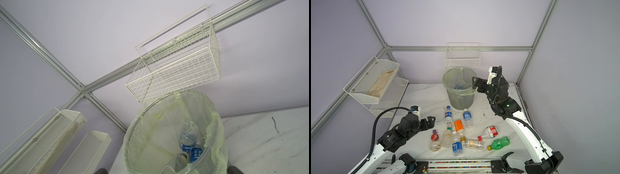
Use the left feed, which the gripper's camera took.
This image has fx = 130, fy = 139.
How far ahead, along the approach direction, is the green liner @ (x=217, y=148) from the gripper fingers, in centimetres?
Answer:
11.9 centimetres
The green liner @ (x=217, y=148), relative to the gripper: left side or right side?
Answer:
right
